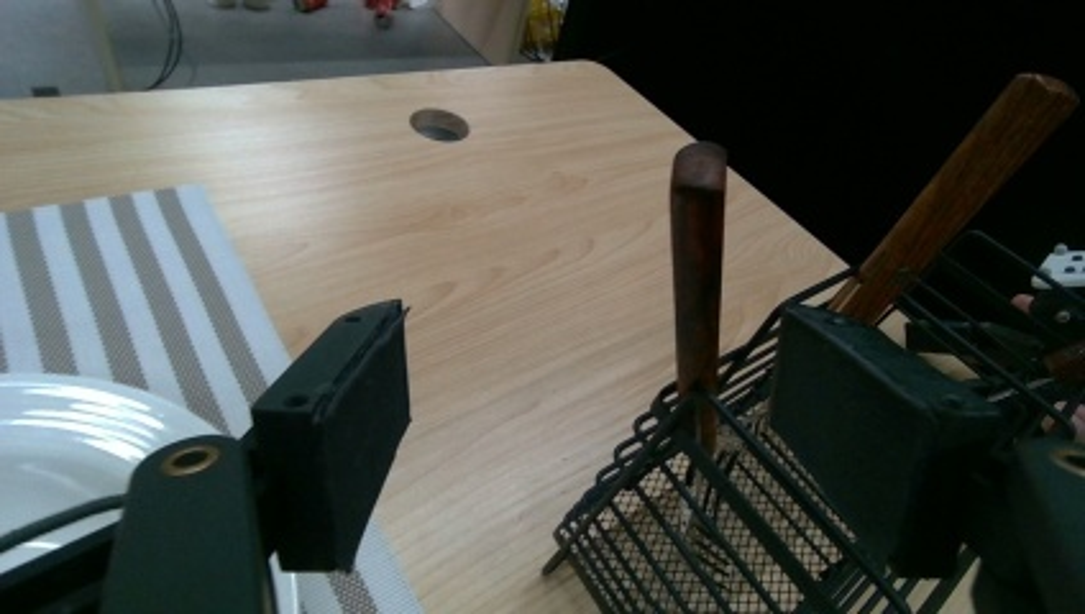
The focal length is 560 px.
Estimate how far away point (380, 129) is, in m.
0.436
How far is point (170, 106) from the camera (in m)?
0.391
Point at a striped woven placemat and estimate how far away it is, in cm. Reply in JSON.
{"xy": [134, 310], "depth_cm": 27.6}
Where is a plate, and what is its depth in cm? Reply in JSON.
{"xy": [85, 425], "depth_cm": 20.4}
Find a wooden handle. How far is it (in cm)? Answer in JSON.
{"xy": [1035, 106], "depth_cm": 13.9}
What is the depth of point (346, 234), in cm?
35.0
